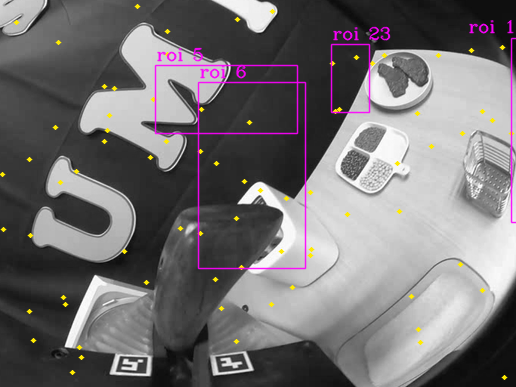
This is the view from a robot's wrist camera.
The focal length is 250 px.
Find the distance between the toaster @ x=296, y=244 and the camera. 40.9 centimeters
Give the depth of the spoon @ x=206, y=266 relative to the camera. 7.0 centimeters
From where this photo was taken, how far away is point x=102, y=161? 53.3 centimeters
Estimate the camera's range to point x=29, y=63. 33.7 centimeters
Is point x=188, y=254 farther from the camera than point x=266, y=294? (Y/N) N
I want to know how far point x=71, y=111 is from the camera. 45.3 centimeters
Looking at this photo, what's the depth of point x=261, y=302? 59.5 centimeters
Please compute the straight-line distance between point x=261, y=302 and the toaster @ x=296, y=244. 29.6 centimeters
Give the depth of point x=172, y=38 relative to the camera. 48.2 centimeters
